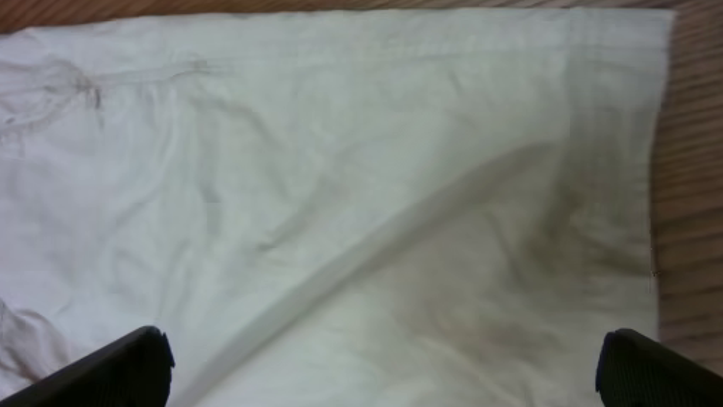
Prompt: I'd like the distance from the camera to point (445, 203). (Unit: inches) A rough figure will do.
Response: 9 in

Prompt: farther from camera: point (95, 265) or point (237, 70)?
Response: point (95, 265)

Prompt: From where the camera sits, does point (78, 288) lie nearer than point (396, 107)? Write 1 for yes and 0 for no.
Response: 0

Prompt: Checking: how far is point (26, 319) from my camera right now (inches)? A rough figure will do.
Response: 15 in

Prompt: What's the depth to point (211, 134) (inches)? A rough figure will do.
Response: 11 in

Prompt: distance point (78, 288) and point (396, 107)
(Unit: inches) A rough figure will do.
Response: 11 in

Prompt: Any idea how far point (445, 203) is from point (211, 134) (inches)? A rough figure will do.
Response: 6 in

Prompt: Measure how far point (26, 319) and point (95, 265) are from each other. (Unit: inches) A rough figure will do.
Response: 4 in

